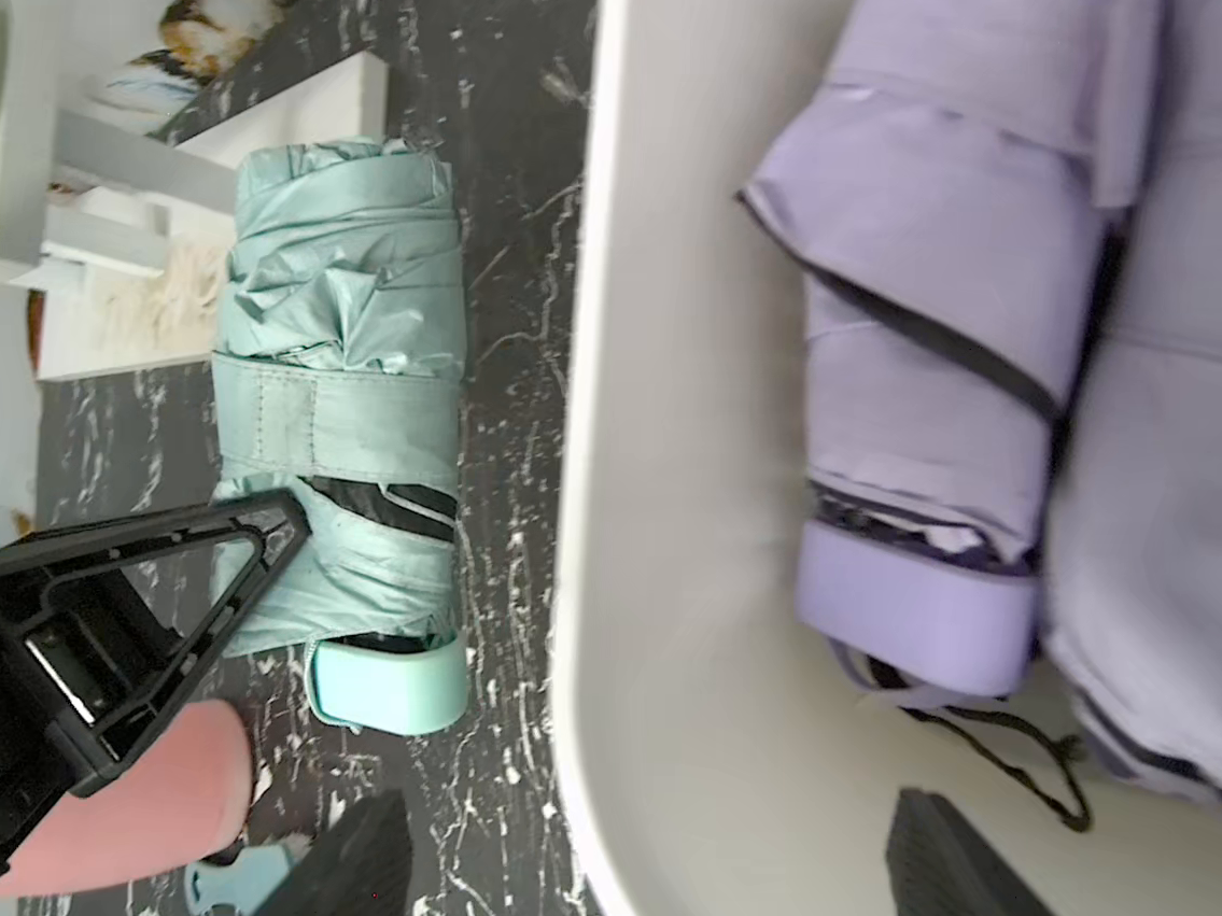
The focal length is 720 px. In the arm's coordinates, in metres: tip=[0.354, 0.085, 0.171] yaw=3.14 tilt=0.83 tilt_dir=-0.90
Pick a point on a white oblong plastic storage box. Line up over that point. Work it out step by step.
White oblong plastic storage box: at (734, 775)
Spot straight below the gripper: (877, 701)
Gap right in the image ≈ -0.020 m
Gap up in the image ≈ -0.010 m
Image right, in the arm's axes = (cos(yaw), sin(yaw)) = (cos(3.14), sin(3.14)) = (-1.000, 0.002)
Image up, in the arm's axes = (-sin(yaw), cos(yaw)) = (-0.002, -1.000)
Move = gap right × image right + gap up × image up = -0.020 × (-1.000, 0.002) + (-0.010) × (-0.002, -1.000) = (0.020, 0.010) m
Goal = tip + move = (0.354, 0.085) + (0.020, 0.010) = (0.374, 0.095) m
Length of the move = √(0.020² + 0.010²) = 0.022 m
Lined up to begin with (within 0.02 m)? 0.022 ≥ 0.02, so no
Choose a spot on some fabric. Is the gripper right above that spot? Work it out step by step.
Fabric: at (340, 332)
Spot straight below the gripper: (877, 701)
Gap right in the image ≈ -0.137 m
Gap up in the image ≈ 0.091 m
Image right, in the arm's axes = (cos(yaw), sin(yaw)) = (cos(3.14), sin(3.14)) = (-1.000, 0.002)
Image up, in the arm's axes = (-sin(yaw), cos(yaw)) = (-0.002, -1.000)
Move = gap right × image right + gap up × image up = -0.137 × (-1.000, 0.002) + 0.091 × (-0.002, -1.000) = (0.137, -0.091) m
Goal = tip + move = (0.354, 0.085) + (0.137, -0.091) = (0.491, -0.006) m
Length of the move = √(0.137² + (-0.091)²) = 0.164 m
Lined up (within 0.02 m)? 0.164 ≥ 0.02, so no
